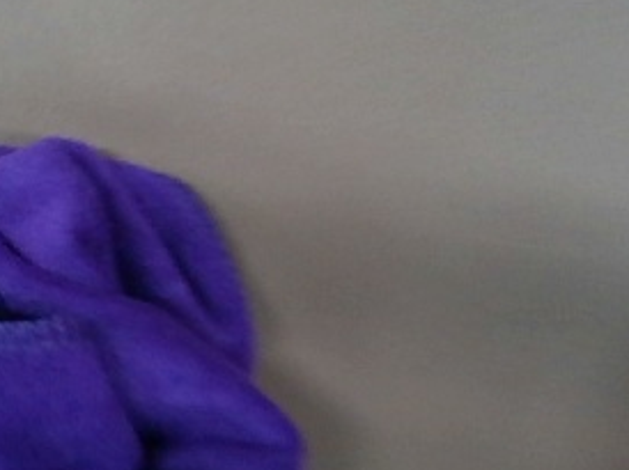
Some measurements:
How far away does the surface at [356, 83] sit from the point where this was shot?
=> about 0.216 m
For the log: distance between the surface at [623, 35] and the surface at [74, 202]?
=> about 0.132 m
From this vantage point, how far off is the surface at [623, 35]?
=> about 0.219 m
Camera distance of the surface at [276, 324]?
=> about 0.227 m
